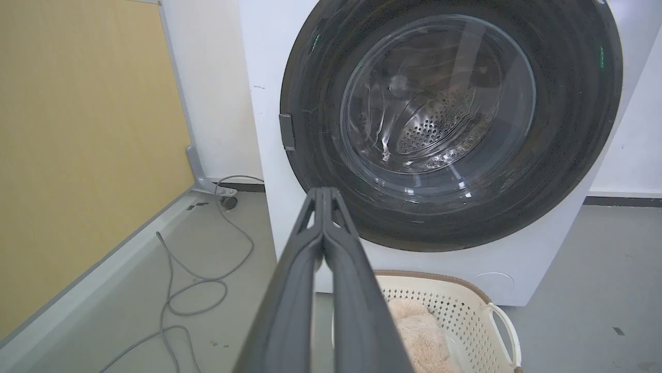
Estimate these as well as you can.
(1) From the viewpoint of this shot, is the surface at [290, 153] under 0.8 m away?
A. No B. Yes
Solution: B
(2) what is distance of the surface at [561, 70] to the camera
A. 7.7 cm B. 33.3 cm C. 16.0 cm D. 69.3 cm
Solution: B
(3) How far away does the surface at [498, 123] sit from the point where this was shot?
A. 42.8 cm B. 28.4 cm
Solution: A
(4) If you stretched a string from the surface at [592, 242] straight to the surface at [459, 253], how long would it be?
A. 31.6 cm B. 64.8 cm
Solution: B
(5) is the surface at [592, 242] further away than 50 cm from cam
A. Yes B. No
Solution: A
